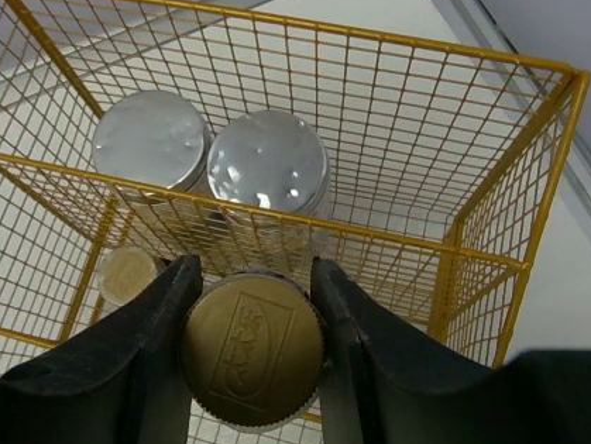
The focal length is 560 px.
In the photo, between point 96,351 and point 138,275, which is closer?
point 96,351

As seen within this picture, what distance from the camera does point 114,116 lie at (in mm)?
266

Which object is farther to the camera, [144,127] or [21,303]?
[21,303]

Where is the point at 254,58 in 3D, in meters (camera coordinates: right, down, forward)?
(-0.037, -0.146, 0.487)

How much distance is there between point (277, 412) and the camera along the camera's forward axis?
10.4cm

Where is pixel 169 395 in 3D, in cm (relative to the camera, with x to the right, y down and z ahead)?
(-2.3, 3.1, 10.1)

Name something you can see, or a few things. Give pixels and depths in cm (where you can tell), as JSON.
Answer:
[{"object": "brown-capped yellow jar", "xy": [251, 348], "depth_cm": 10.5}, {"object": "gold wire rack", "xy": [274, 20]}]

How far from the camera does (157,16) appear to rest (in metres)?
0.518

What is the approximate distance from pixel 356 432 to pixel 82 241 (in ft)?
1.338

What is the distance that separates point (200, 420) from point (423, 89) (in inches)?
12.36

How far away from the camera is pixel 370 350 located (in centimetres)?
8.5

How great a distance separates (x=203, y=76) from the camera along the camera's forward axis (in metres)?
0.484

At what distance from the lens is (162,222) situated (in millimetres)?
289

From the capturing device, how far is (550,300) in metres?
0.414

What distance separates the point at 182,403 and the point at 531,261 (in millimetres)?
159

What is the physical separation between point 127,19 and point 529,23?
1.194ft

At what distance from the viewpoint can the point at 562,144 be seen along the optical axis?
8.49 inches

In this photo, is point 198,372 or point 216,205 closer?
point 198,372
